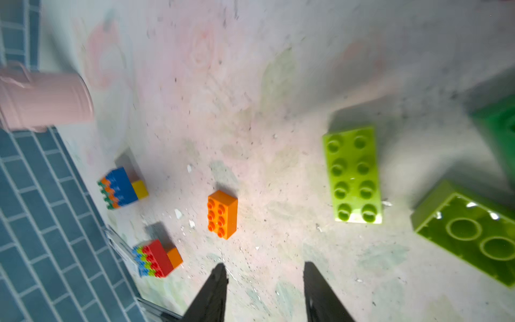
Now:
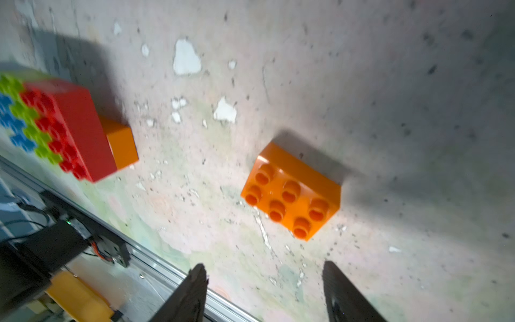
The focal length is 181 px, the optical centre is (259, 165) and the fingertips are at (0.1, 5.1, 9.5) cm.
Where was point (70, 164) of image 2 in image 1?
[157, 271]
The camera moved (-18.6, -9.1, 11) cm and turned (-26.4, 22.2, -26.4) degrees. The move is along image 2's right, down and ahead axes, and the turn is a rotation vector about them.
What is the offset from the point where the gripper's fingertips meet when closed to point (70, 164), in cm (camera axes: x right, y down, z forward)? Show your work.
Match in image 1: (157, 271)
Lens distortion: small, but non-square pixels can throw off triangulation
Depth by eye: about 13.7 cm
Right of the camera = (x - centre x) * depth / focal length = (70 - 259) * 13.7 / 181 = -14.3 cm
Down from the camera = (y - centre y) * depth / focal length = (164 - 165) * 13.7 / 181 = -0.1 cm
From the fingertips = (right, down, depth) - fingertips = (-14.3, -0.1, 13.7) - (0.1, 5.1, 9.5) = (-14.4, -5.2, 4.2) cm
Between the fingers? no
